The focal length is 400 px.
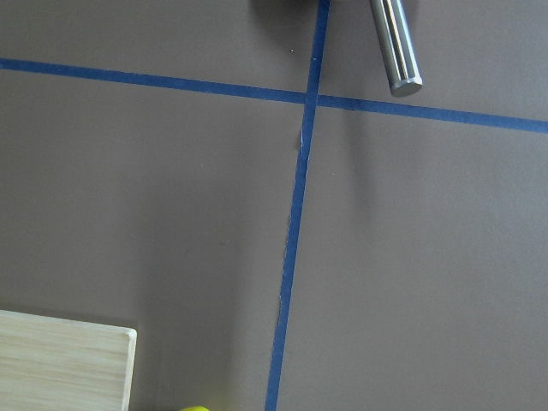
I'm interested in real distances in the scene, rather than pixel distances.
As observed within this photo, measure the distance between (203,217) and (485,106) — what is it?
273 mm

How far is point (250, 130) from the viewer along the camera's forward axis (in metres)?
0.361

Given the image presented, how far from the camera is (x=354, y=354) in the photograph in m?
0.354

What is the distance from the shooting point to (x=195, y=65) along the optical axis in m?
0.364

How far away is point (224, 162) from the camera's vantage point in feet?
1.186

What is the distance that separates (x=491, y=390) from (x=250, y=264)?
24.2 centimetres

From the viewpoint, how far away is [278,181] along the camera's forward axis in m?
0.360

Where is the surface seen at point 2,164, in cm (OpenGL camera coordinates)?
(-25.4, 3.7, -36.7)

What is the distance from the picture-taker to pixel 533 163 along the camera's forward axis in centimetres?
35.4

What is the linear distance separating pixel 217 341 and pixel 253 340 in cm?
3.3

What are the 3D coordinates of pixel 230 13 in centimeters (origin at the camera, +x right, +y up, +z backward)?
(-4.1, 17.6, -36.5)

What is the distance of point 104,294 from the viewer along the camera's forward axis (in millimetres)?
362

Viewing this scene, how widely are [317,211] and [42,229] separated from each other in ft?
0.831

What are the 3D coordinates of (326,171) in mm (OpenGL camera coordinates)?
(47, 30, -359)

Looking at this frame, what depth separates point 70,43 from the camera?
36.8cm

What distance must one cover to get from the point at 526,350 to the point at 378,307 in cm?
13.6

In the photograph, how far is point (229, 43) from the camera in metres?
0.364

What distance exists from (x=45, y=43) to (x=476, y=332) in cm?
47.5
